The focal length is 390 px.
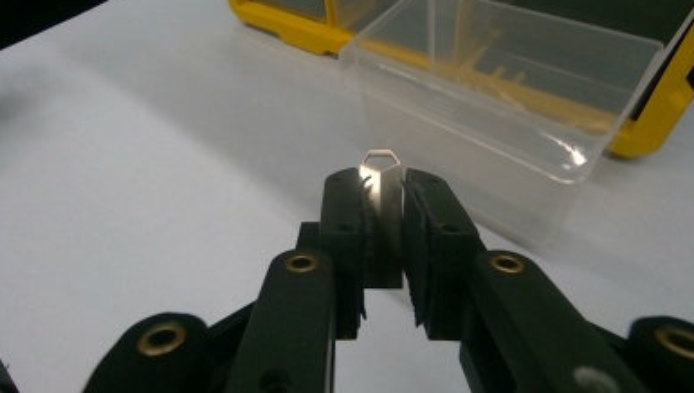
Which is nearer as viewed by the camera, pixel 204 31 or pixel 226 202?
pixel 226 202

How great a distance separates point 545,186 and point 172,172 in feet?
0.807

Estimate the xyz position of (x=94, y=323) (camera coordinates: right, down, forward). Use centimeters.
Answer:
(-14.2, 7.2, 22.0)

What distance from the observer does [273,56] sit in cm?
37.0

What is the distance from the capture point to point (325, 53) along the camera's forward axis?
36.0cm

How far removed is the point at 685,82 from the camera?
0.197m

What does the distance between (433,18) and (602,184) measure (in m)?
0.142

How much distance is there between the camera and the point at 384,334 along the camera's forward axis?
197 millimetres

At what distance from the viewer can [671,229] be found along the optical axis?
0.693ft

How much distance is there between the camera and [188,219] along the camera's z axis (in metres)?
0.258

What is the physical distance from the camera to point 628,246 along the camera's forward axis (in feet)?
0.684

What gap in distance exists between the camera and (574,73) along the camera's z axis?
18.8 cm

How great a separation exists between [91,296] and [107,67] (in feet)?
0.874

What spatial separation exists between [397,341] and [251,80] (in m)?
0.259

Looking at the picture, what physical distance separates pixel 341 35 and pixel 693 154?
0.263m

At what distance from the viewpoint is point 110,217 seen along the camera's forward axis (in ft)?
0.879

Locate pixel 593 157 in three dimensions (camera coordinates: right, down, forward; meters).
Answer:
(0.081, -0.013, 0.128)

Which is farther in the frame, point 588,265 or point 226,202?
point 226,202

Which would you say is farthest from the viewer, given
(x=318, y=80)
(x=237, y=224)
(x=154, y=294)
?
(x=318, y=80)

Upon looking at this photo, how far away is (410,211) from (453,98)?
3.05 inches

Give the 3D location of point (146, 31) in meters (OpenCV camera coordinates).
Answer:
(-0.223, -0.184, 0.434)

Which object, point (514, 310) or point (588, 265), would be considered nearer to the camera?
point (514, 310)

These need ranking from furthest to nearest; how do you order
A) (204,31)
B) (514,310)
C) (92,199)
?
(204,31) > (92,199) > (514,310)
